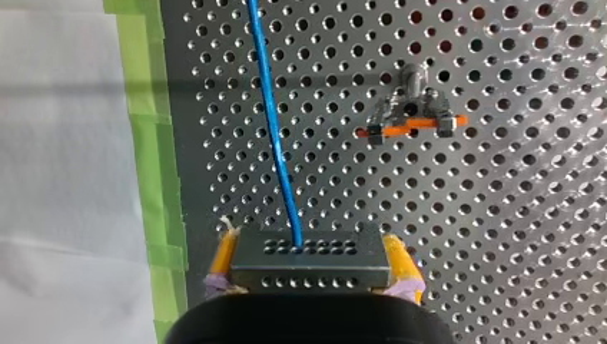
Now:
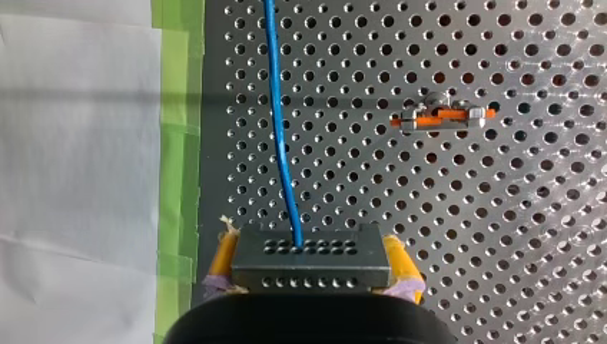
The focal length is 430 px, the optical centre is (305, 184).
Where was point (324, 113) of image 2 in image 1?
[298, 94]
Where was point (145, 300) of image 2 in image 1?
[140, 288]
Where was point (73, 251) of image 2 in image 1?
[63, 246]
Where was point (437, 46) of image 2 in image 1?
[411, 14]
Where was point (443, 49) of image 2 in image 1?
[417, 16]
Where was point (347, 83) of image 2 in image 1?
[319, 60]
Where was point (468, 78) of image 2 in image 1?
[446, 46]
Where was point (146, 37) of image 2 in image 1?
[100, 25]
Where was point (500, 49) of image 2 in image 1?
[478, 12]
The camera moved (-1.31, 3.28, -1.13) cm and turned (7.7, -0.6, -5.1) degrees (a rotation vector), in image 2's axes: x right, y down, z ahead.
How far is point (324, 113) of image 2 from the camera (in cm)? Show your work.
In image 1: (298, 94)
Lens distortion: small
Without the rotation = (298, 94) rotated by (-7.7, 0.6, 5.1) degrees = (308, 153)
Parallax in y = 153 - 113 = 40 px
Pixels from centre = 153 - 184 = -31 px
Depth = (focal length * move down - pixels from centre * move ahead) / parallax = (430 * 3.28 - (-31) * (-1.13)) / 40 = (1410.4 - 35.03) / 40 = 1375.37 / 40 = 34.4 cm
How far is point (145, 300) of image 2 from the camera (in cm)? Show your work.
In image 1: (140, 288)
Lens distortion: small
Without the rotation = (140, 288) rotated by (-7.7, 0.6, 5.1) degrees = (127, 335)
Parallax in y = 335 - 300 = 35 px
Pixels from centre = 335 - 184 = 151 px
Depth = (focal length * move down - pixels from centre * move ahead) / parallax = (430 * 3.28 - 151 * (-1.13)) / 35 = (1410.4 - (-170.63)) / 35 = 1581.03 / 35 = 45.2 cm
